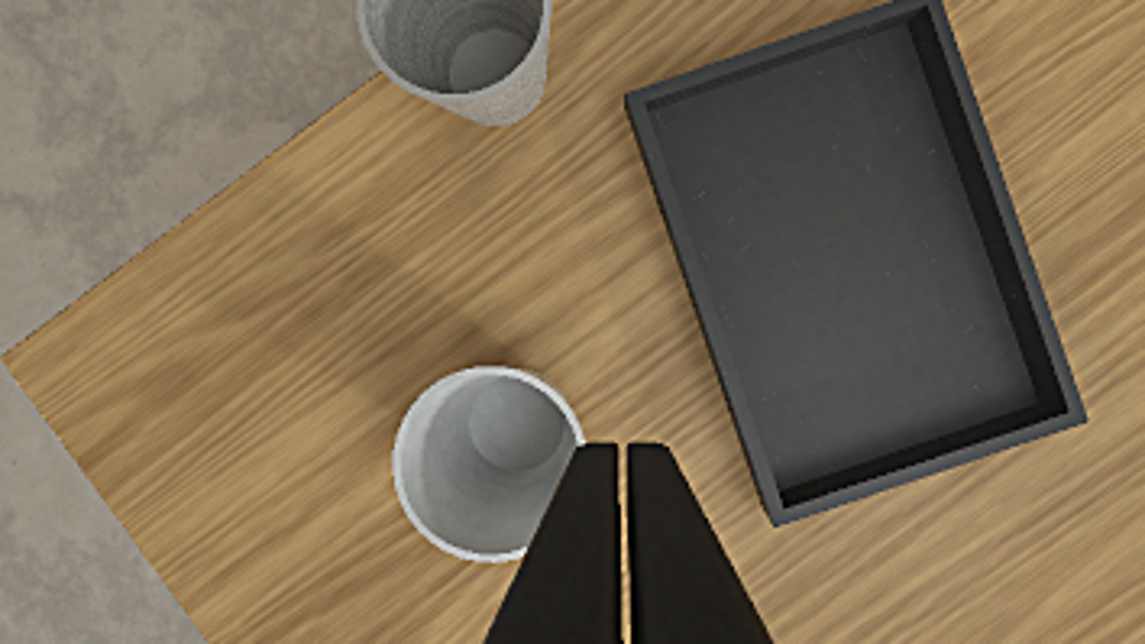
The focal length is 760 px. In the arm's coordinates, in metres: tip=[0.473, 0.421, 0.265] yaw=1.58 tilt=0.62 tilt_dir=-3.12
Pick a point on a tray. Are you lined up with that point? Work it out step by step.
Tray: pixel (855, 257)
Where the gripper would land, going straight down: (615, 323)
Gap right in the image ≈ 0.121 m
Gap up in the image ≈ 0.033 m
Image right, in the arm's axes = (cos(yaw), sin(yaw)) = (cos(1.58), sin(1.58)) = (-0.009, 1.000)
Image up, in the arm's axes = (-sin(yaw), cos(yaw)) = (-1.000, -0.009)
Move = gap right · image right + gap up · image up = 0.121 · (-0.009, 1.000) + 0.033 · (-1.000, -0.009) = (-0.034, 0.121) m
Target = tip + move = (0.473, 0.421) + (-0.034, 0.121) = (0.439, 0.542) m
Length of the move = √((-0.034)² + 0.121²) = 0.126 m
Lined up (within 0.02 m)? 0.126 ≥ 0.02, so no
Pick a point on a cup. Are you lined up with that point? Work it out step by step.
Cup: pixel (483, 461)
Where the gripper would land, going straight down: (615, 323)
Gap right in the image ≈ -0.067 m
Gap up in the image ≈ -0.068 m
Image right, in the arm's axes = (cos(yaw), sin(yaw)) = (cos(1.58), sin(1.58)) = (-0.009, 1.000)
Image up, in the arm's axes = (-sin(yaw), cos(yaw)) = (-1.000, -0.009)
Move = gap right · image right + gap up · image up = -0.067 · (-0.009, 1.000) + (-0.068) · (-1.000, -0.009) = (0.069, -0.066) m
Target = tip + move = (0.473, 0.421) + (0.069, -0.066) = (0.542, 0.355) m
Length of the move = √(0.069² + (-0.066)²) = 0.095 m
Lined up (within 0.02 m)? 0.095 ≥ 0.02, so no
